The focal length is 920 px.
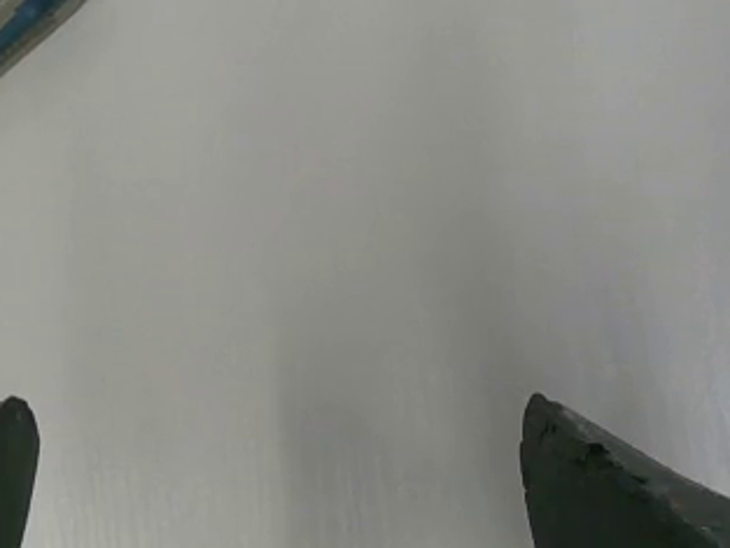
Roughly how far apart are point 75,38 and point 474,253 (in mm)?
131

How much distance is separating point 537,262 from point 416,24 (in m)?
0.068

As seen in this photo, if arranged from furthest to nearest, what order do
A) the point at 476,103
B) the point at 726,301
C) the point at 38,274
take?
the point at 38,274
the point at 476,103
the point at 726,301

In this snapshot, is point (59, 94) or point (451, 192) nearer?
point (451, 192)

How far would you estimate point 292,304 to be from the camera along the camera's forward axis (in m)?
0.228

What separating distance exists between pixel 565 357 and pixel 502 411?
0.73 inches

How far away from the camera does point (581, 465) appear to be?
0.396 feet

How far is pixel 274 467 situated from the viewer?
0.729 ft

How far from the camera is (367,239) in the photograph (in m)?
0.226

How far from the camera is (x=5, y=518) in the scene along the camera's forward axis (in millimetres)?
129

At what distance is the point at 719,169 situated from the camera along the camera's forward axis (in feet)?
0.679

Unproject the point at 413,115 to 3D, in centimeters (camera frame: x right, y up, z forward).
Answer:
(1.2, 3.9, 22.7)

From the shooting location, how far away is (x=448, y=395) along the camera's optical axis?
0.214m

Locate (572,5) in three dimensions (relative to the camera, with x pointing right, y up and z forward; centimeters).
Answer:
(4.9, 6.3, 22.1)

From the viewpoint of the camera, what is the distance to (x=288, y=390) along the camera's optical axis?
22.5 centimetres

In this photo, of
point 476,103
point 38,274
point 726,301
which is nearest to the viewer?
point 726,301

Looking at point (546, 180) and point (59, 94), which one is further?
point (59, 94)

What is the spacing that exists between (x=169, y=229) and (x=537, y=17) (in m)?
0.107

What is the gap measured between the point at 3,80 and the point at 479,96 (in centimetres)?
14.0

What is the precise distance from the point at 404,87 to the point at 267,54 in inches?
1.54

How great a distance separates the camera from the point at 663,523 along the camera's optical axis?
96mm

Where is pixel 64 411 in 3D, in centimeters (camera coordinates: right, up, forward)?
(-8.1, -3.7, 24.0)

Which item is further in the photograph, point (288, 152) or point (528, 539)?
point (288, 152)
